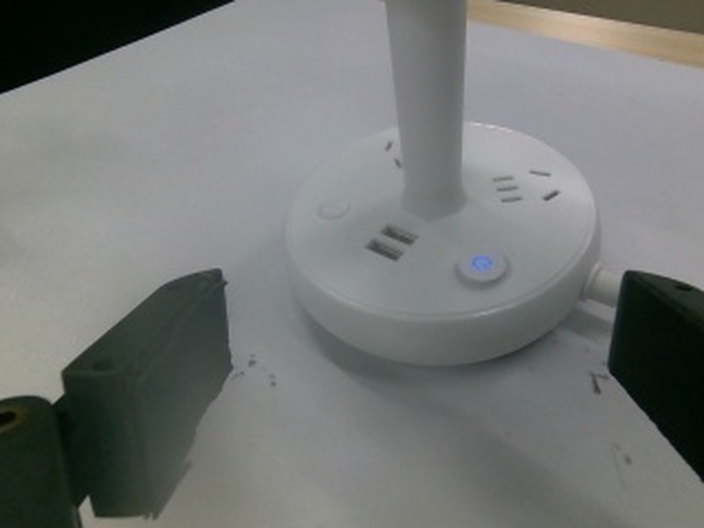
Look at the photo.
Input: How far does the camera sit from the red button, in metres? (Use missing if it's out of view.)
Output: missing
Input: Give a pixel on the white round-based plastic lamp, and its distance along the optical axis in metres. (Use missing if it's out of view.)
Output: (445, 236), 0.161 m
